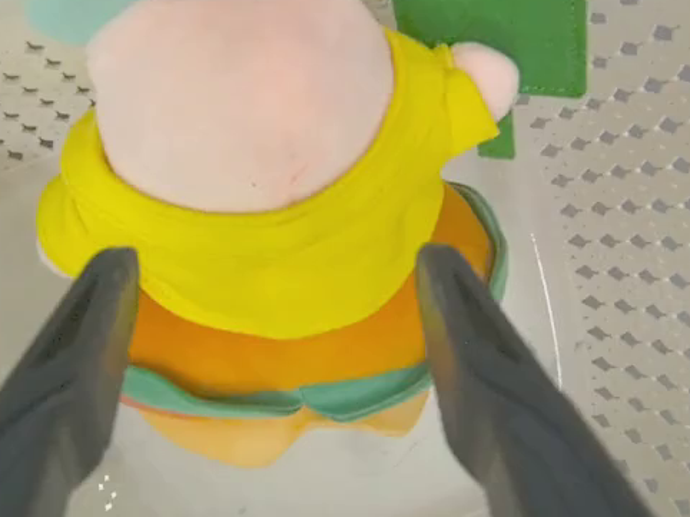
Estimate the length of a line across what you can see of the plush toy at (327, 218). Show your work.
Real size: about 15.0 cm
Edge pixels: (42, 197), (499, 231)
Size in the image = sqrt((499 - 42)^2 + (231 - 197)^2) = 458 px
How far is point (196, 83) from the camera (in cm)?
16.2
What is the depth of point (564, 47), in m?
0.190
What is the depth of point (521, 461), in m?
0.066
